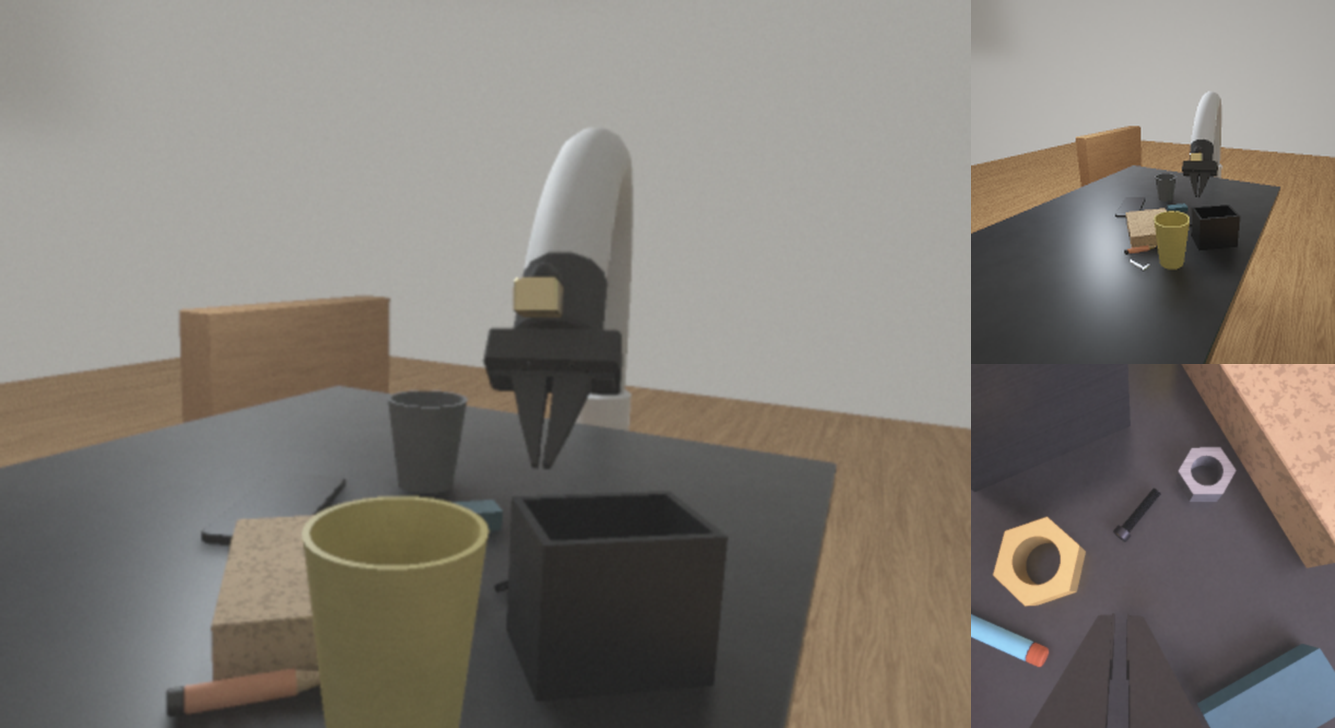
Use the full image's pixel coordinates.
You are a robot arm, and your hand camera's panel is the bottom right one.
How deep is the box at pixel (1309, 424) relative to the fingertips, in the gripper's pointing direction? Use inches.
3.3
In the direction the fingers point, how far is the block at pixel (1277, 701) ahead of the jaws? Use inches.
0.5
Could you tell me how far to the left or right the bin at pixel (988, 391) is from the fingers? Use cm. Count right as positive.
-5.2
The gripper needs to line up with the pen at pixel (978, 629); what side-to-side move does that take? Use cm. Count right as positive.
-7.2
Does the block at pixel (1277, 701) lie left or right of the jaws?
right
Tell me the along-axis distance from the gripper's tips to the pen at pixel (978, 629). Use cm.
3.9
